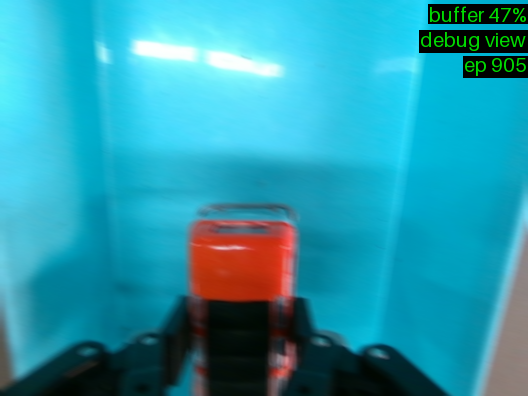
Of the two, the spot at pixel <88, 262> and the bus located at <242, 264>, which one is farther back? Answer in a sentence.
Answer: The spot at pixel <88, 262> is the more distant one.
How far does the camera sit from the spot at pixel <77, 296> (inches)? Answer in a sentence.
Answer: It's 7.7 in away.
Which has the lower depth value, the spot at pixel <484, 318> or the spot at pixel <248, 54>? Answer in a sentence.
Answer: The spot at pixel <484, 318> is closest.
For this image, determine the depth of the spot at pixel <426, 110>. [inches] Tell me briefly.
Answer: 8.4 in.
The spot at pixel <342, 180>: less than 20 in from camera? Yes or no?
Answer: Yes
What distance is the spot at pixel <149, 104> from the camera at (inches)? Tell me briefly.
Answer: Roughly 8.4 in from the viewpoint.
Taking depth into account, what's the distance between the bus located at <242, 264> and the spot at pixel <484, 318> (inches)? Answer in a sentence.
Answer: That's roughly 5.4 in.
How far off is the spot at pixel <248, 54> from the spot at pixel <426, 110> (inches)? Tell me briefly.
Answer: Somewhere around 4.9 in.
